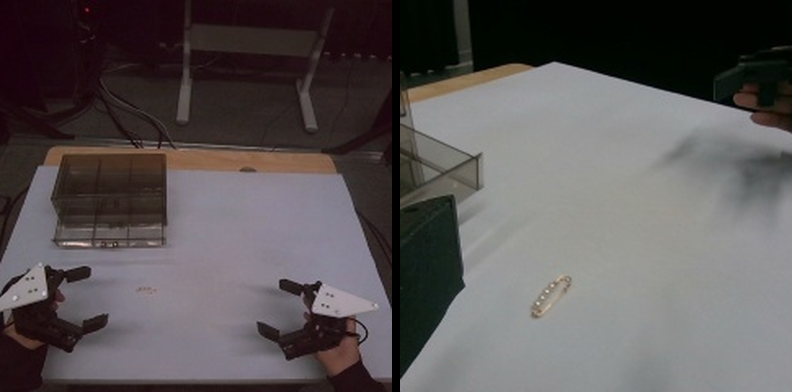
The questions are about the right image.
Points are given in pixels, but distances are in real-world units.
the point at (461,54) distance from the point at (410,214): 248.4 cm
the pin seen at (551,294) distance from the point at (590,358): 5.1 cm
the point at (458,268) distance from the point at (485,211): 22.5 cm
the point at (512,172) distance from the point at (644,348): 21.8 cm
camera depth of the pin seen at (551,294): 23.5 cm
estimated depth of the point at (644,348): 21.0 cm
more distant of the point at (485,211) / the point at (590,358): The point at (485,211)
